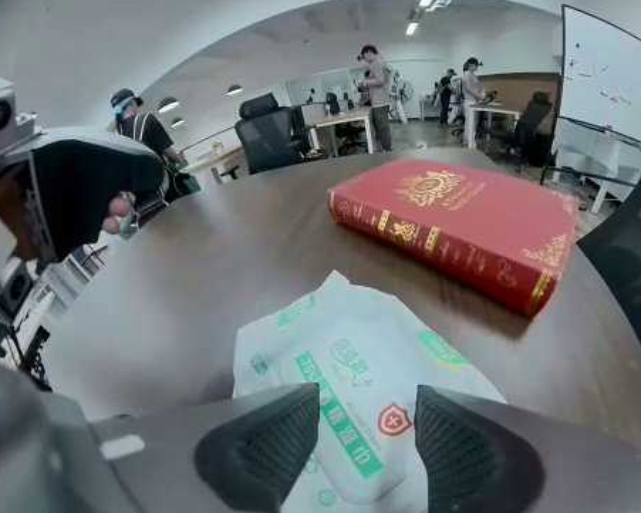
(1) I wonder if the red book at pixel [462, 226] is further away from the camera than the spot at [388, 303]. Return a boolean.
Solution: true
